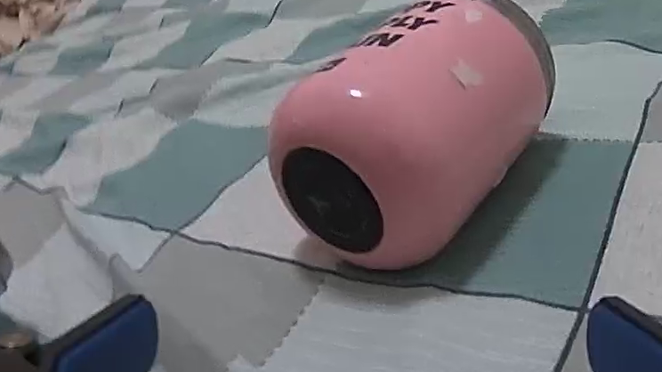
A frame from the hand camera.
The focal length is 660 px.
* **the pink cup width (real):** 75 mm
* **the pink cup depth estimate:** 218 mm
